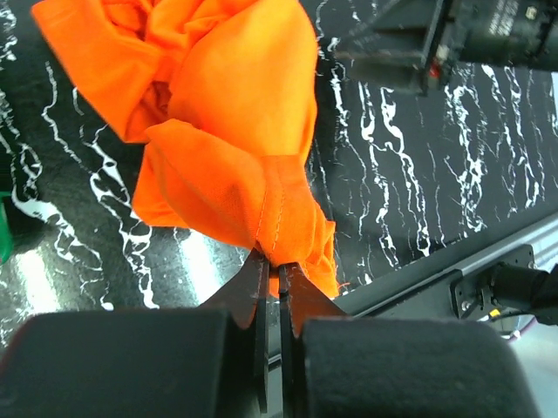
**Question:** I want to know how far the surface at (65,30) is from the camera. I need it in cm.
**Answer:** Roughly 24 cm.

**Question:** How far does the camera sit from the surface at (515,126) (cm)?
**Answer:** It's roughly 55 cm from the lens.

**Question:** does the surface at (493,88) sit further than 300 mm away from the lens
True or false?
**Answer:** true

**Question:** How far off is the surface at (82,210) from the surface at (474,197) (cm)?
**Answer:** Approximately 51 cm.

